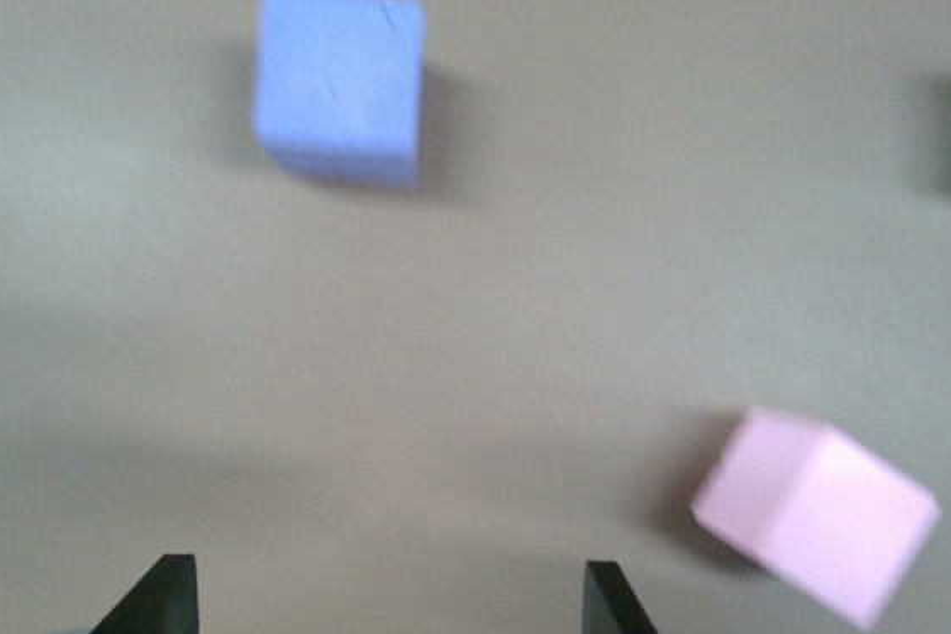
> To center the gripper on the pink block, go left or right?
Pretty sure it's right.
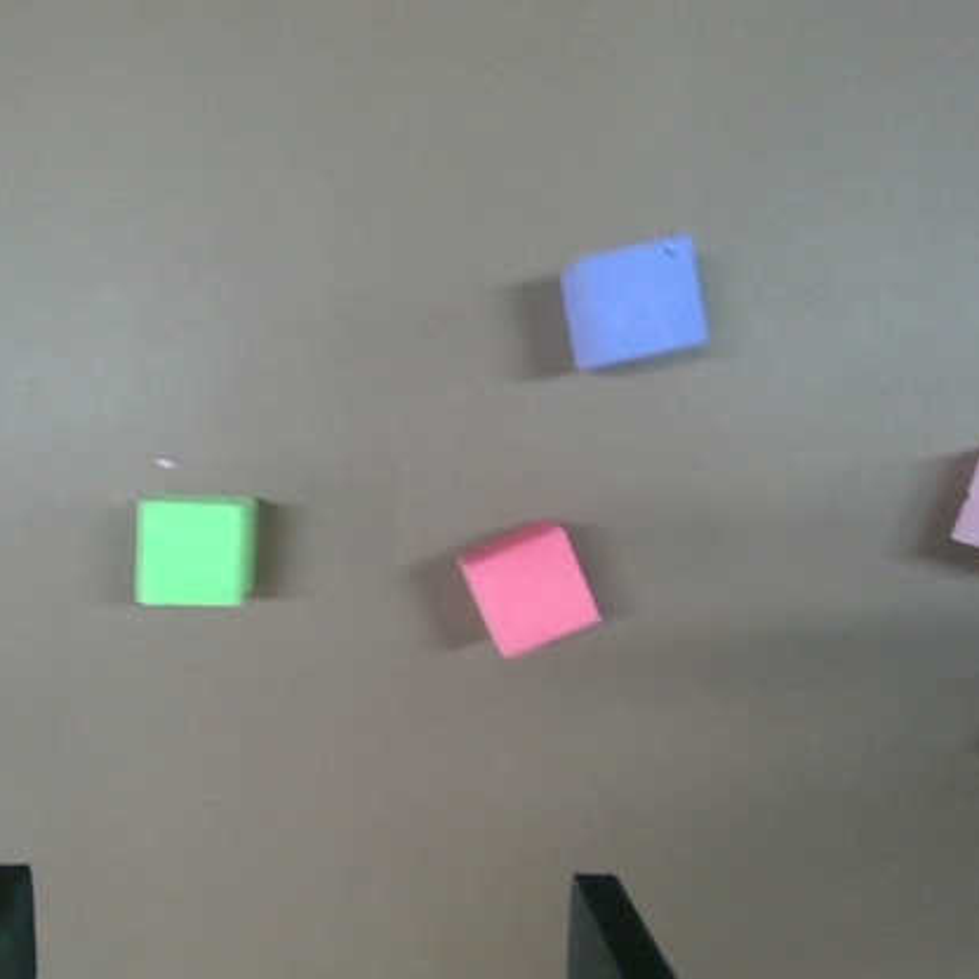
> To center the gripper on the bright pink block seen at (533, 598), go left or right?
Pretty sure it's right.
